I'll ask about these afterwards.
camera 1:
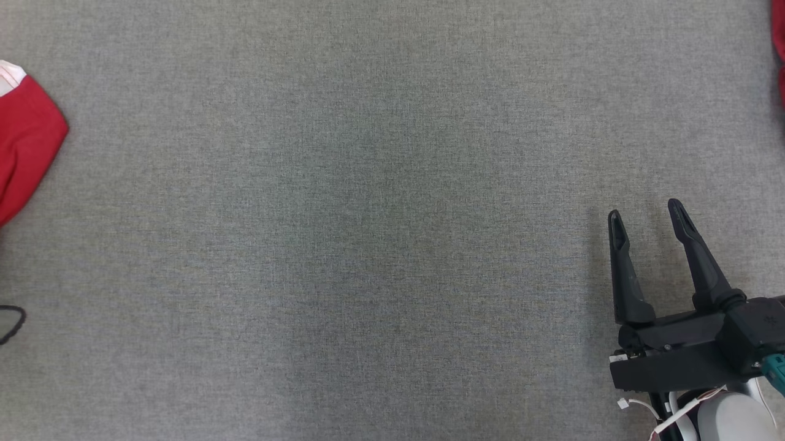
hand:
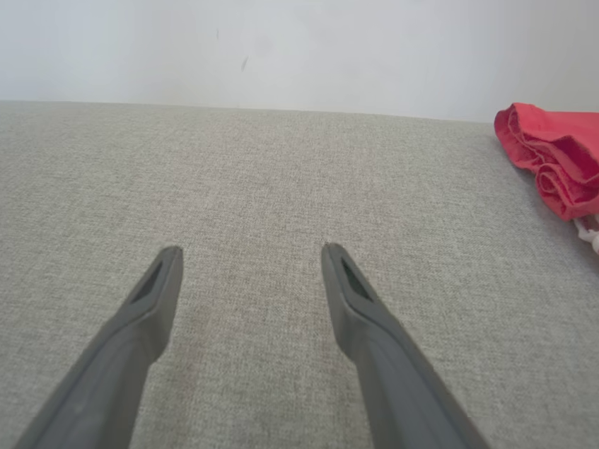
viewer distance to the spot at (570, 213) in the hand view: 17.6 cm
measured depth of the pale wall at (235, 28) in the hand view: 44.0 cm
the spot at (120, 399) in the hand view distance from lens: 6.2 cm
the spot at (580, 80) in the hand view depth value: 44.2 cm
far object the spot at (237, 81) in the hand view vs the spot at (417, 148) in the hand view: the spot at (237, 81) in the hand view
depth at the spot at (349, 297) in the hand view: 8.9 cm
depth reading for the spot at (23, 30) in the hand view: 45.2 cm
